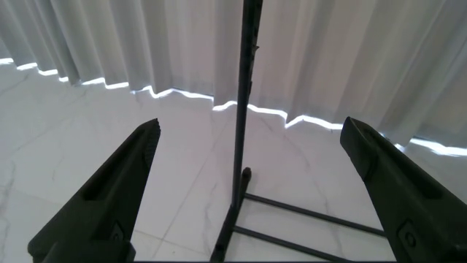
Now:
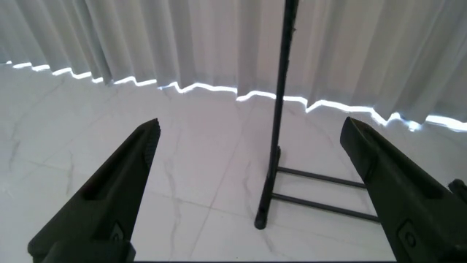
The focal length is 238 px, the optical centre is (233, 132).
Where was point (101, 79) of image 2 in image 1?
[67, 78]
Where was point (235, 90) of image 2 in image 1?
[212, 98]
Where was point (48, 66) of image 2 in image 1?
[12, 60]
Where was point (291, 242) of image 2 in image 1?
out of view
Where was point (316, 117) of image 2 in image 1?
[296, 134]
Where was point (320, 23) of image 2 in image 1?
[303, 33]
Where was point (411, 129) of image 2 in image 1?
hidden
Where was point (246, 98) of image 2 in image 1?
[223, 108]
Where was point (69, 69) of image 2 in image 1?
[35, 65]
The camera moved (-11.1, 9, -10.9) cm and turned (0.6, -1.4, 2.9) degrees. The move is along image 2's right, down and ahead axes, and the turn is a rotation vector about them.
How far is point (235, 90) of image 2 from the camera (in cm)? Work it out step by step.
In image 1: (212, 98)
Lens distortion: small
With the camera's turn undone = (212, 98) rotated by (-0.6, 1.4, -2.9) degrees = (216, 102)
Parallax in x = 216 - 235 = -19 px
Pixels from centre = 216 - 233 = -17 px
Depth = (focal length · move right - pixels from centre · move ahead) / parallax = (238 · (-11.1) - (-17) · (-10.9)) / (-19) = (-2641.8 - 185.3) / (-19) = -2827.1 / (-19) = 148.8 cm
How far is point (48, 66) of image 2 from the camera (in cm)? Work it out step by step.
In image 1: (12, 60)
Lens distortion: small
With the camera's turn undone = (12, 60) rotated by (-0.6, 1.4, -2.9) degrees = (20, 75)
Parallax in x = 20 - 48 = -28 px
Pixels from centre = 20 - 233 = -213 px
Depth = (focal length · move right - pixels from centre · move ahead) / parallax = (238 · (-11.1) - (-213) · (-10.9)) / (-28) = (-2641.8 - 2321.7) / (-28) = -4963.5 / (-28) = 177.3 cm
